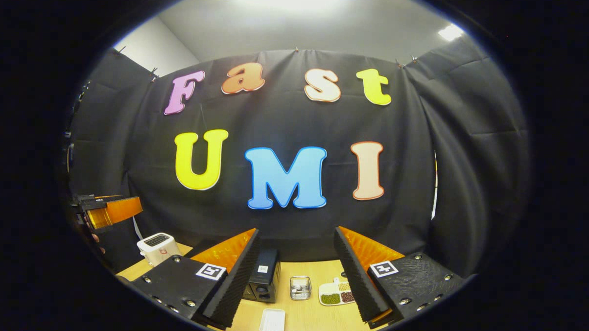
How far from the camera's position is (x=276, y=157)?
66.6 cm

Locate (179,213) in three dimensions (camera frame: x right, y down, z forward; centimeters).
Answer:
(-59.7, 28.6, 61.9)

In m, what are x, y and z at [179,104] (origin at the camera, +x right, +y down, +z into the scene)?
(-0.631, -0.383, 0.626)

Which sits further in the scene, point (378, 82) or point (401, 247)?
point (378, 82)

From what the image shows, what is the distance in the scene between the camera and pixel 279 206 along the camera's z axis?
2.161 feet

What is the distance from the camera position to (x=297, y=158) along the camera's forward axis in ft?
2.19

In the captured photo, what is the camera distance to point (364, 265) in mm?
69

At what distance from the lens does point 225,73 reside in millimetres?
673

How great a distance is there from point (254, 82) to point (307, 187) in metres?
0.65

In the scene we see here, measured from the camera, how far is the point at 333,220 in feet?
2.14

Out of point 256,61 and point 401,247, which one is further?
point 256,61

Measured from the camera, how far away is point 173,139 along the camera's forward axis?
61.6 cm

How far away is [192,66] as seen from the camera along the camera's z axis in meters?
0.65

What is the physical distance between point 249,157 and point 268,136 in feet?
0.43

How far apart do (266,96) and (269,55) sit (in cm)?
37.5

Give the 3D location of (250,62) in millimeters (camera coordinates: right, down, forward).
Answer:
(-253, -668, 691)

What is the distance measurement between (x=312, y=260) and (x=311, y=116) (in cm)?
78.9

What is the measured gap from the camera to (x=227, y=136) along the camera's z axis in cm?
66.2

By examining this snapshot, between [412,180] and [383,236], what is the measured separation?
13.98 inches

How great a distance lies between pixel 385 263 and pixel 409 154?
792 mm
